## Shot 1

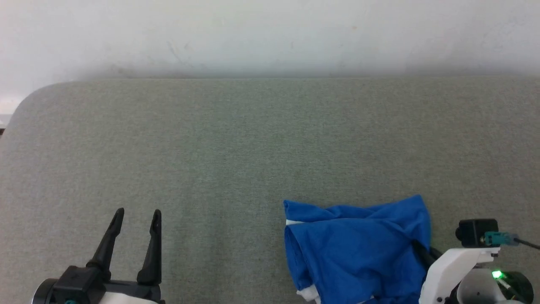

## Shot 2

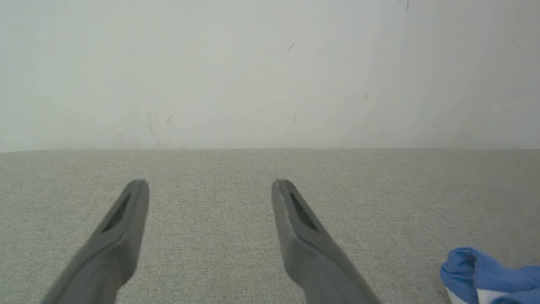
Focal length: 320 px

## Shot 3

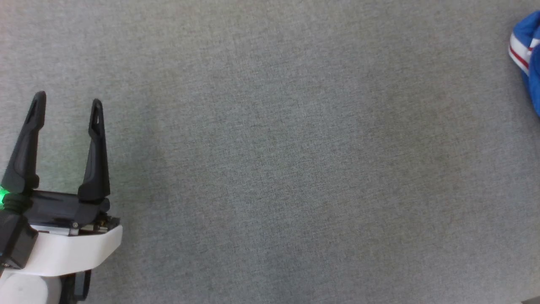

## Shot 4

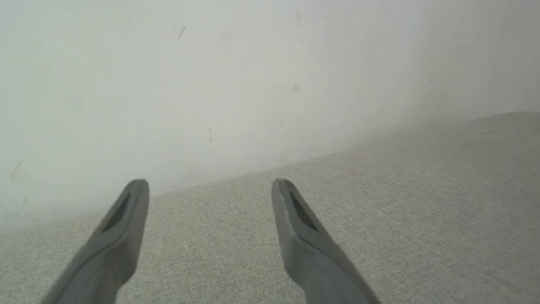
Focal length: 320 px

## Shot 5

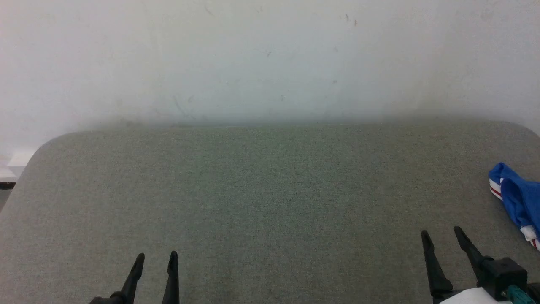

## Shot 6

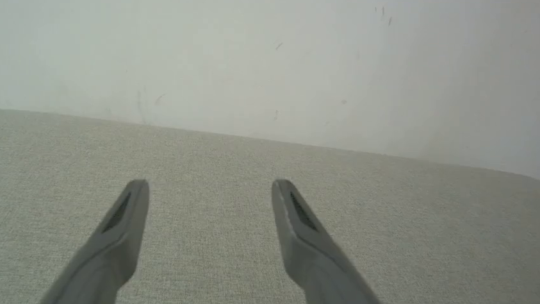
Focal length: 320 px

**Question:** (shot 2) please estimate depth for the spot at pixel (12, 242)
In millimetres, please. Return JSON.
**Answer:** {"answer_mm": 247}

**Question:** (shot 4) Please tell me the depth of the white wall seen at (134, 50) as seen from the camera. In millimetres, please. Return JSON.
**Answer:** {"answer_mm": 309}

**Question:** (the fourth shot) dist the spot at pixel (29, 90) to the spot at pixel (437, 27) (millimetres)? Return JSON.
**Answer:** {"answer_mm": 559}

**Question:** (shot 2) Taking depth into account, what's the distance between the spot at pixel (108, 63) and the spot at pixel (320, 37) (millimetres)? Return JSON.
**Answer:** {"answer_mm": 347}

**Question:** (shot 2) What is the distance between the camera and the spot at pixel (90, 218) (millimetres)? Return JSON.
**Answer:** {"answer_mm": 280}

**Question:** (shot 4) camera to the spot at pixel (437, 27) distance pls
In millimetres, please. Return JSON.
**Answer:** {"answer_mm": 513}

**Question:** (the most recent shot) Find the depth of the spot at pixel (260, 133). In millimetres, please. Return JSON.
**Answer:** {"answer_mm": 642}

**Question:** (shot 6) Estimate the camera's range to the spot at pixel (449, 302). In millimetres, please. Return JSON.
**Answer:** {"answer_mm": 263}

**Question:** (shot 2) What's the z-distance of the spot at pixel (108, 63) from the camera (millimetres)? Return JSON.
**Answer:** {"answer_mm": 476}

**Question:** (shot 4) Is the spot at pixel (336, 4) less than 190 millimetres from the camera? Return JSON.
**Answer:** {"answer": false}

